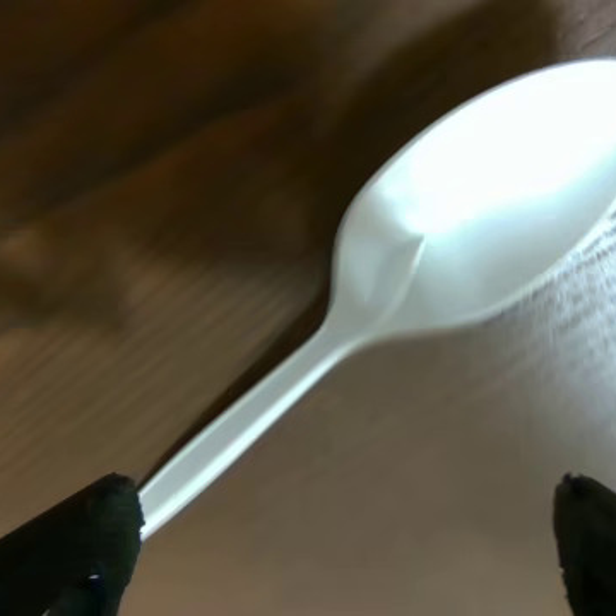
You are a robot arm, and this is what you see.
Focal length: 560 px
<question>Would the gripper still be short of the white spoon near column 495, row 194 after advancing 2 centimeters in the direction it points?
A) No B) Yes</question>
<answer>B</answer>
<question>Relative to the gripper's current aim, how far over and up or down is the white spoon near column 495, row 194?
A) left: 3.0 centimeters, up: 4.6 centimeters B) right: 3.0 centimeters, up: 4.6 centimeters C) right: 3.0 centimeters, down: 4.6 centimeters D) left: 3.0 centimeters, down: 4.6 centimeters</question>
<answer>B</answer>
